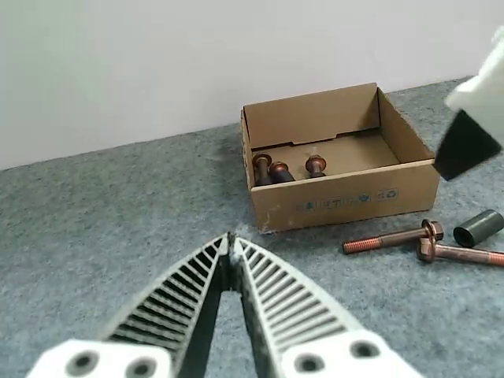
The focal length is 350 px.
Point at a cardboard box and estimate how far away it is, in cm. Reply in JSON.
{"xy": [380, 172], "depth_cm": 27.8}
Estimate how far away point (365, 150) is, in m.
0.386
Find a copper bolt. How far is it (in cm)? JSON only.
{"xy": [431, 228], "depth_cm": 27.2}
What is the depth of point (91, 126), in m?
0.458
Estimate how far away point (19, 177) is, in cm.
44.7
